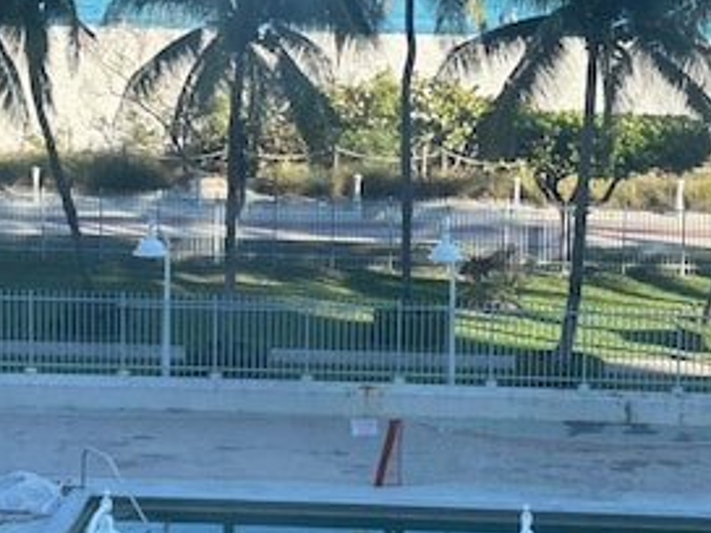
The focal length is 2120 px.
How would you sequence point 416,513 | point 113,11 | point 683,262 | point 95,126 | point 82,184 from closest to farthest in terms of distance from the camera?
point 416,513 → point 113,11 → point 683,262 → point 82,184 → point 95,126

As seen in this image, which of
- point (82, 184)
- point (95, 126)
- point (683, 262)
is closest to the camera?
point (683, 262)

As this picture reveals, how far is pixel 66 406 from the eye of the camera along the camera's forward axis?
22.9 metres

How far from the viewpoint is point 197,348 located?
76.1 feet

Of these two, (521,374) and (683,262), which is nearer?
(521,374)

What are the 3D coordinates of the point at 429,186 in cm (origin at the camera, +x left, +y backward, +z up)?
(-123, -3499, 132)

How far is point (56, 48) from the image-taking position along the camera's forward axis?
56608 mm

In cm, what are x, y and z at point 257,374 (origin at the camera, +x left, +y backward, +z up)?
(106, -2304, -117)

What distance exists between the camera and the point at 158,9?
24.7m

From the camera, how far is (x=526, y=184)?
34.5 meters

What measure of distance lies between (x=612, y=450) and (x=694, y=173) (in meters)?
14.7

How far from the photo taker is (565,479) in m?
20.7

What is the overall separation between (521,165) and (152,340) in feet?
38.9

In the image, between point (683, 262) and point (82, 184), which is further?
point (82, 184)

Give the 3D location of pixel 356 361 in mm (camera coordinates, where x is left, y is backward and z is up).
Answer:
(-15, -23161, -1039)

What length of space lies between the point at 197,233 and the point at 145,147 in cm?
974

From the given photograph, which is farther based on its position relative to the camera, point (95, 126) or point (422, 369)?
point (95, 126)

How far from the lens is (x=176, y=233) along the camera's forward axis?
1173 inches

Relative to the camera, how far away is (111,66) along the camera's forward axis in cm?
5710

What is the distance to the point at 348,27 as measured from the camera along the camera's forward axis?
24.0m

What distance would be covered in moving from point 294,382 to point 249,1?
14.4ft

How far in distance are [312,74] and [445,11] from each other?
1750mm

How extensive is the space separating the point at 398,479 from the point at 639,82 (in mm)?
7286
